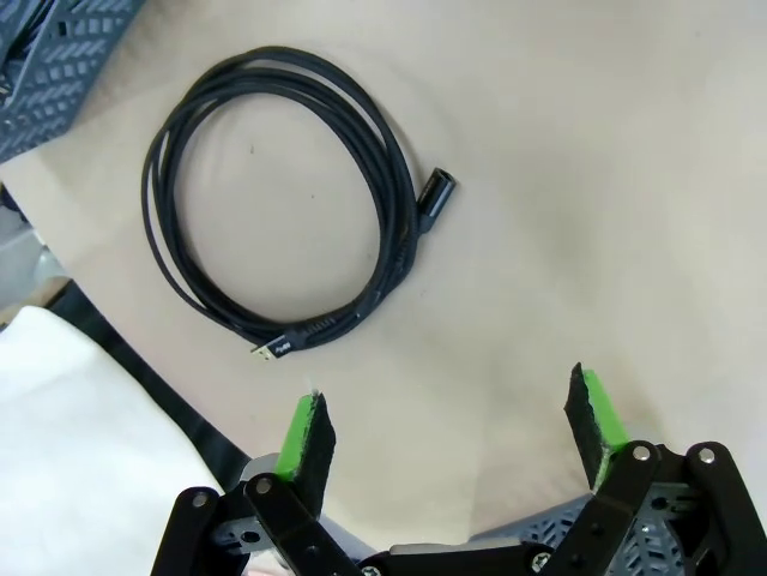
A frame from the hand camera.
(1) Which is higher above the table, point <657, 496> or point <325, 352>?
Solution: point <657, 496>
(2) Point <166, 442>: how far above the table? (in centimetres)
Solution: 4.1cm
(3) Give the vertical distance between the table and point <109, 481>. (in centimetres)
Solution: 9.6cm
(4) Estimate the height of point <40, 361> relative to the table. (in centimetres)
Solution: 5.7cm
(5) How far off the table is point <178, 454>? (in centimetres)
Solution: 4.3cm
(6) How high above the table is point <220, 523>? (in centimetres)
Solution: 17.7cm
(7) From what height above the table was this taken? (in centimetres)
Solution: 22.3cm
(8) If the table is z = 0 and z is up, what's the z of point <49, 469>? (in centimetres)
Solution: 12.1cm
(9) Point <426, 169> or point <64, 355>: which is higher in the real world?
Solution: point <64, 355>
